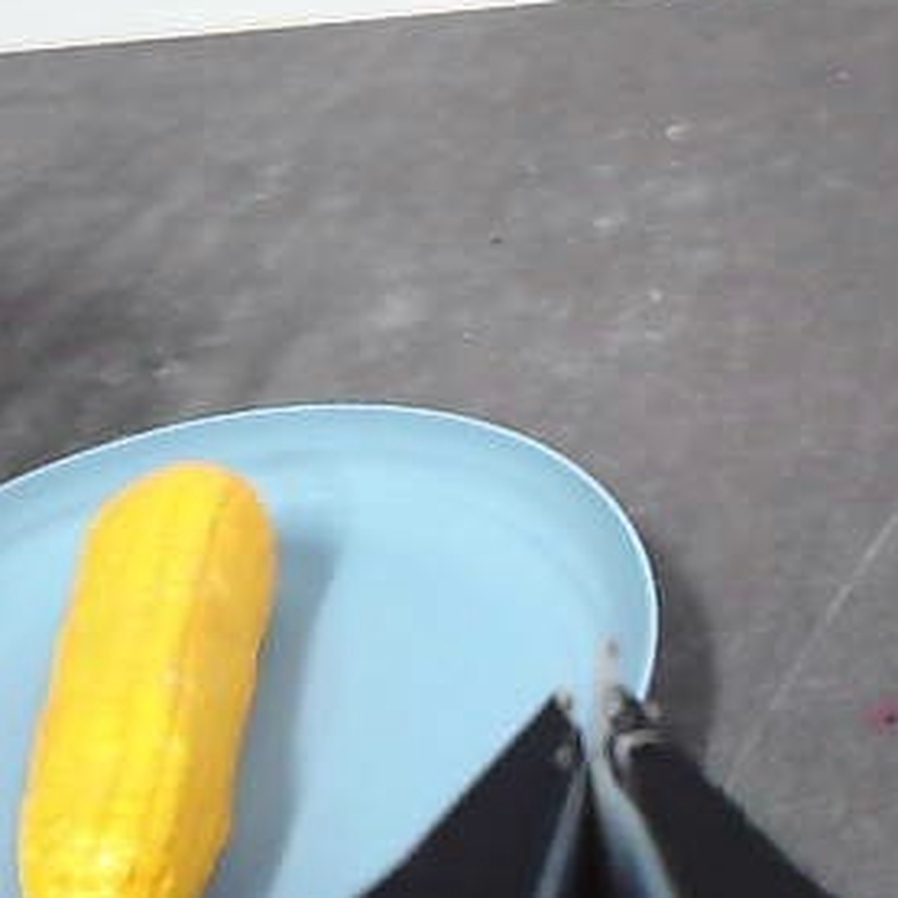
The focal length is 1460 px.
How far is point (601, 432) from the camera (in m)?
0.41
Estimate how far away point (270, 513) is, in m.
0.38
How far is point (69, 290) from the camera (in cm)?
53.9
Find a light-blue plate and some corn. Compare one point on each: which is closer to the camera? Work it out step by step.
Light-blue plate: at (461, 572), depth ≈ 35.2 cm
Corn: at (147, 711), depth ≈ 27.3 cm
Depths: 27.3 < 35.2
Closer to the camera: corn
